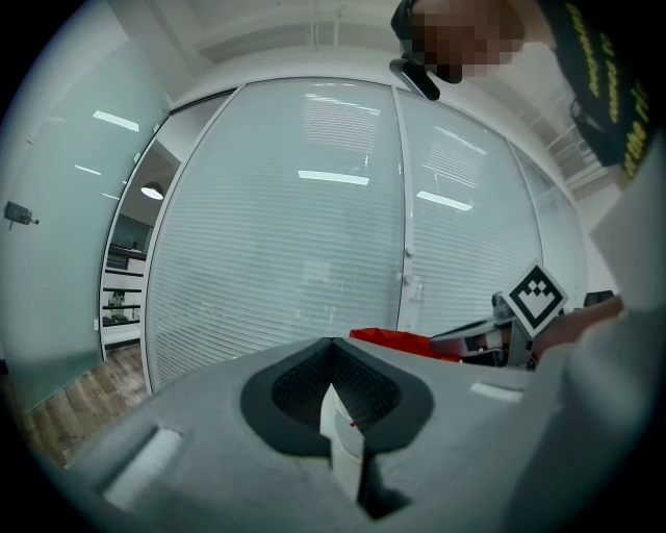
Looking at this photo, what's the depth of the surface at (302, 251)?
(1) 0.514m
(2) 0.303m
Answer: 1
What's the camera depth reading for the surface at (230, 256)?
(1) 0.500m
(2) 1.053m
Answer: 1
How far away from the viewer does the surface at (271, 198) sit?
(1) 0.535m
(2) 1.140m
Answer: 1
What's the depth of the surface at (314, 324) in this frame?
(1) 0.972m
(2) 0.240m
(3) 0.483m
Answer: 3
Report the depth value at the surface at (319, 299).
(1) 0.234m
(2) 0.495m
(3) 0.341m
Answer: 2
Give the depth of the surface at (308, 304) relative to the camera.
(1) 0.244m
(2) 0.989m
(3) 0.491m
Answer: 3
